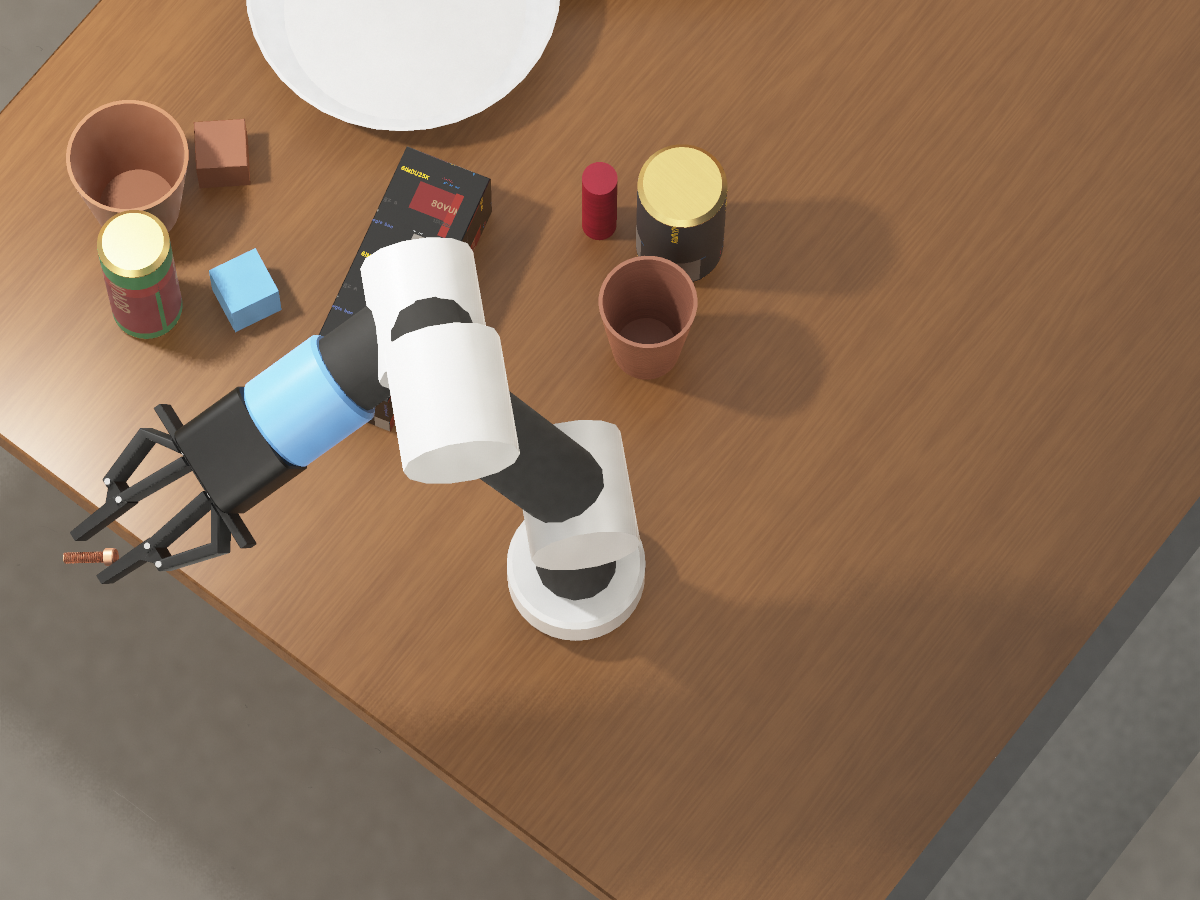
camera to the cup @ (x=129, y=161) distance pls
(Unit: m) Just the number.
3.80
Hey, how wide's the can @ (x=682, y=208), in m? Just the number.
0.06
need width of the cup @ (x=129, y=161)
(Unit: m) Just the number.
0.09
How far back from the lens is the cylinder @ (x=599, y=200), in m? Just the number.
3.73
Give the depth of the bolt relative to the camera. (Unit: m) Just the number.
3.49
